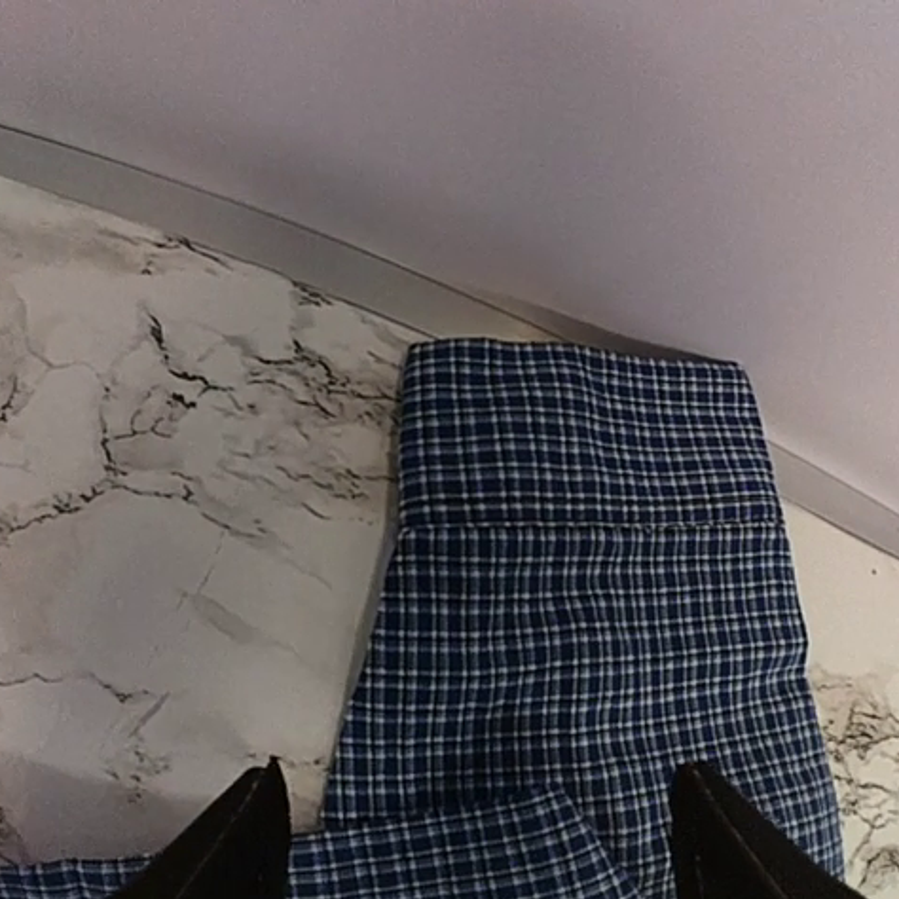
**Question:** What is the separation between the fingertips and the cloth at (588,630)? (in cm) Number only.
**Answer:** 6.7

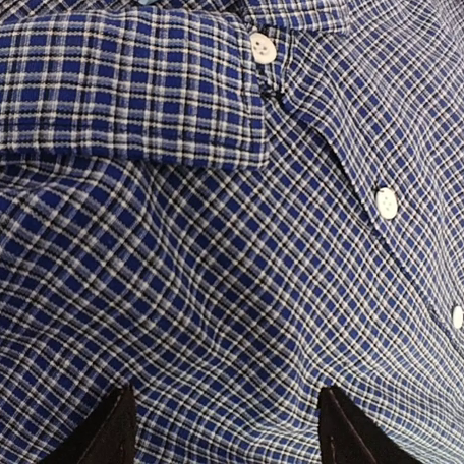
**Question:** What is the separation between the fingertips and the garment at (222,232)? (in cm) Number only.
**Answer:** 5.2

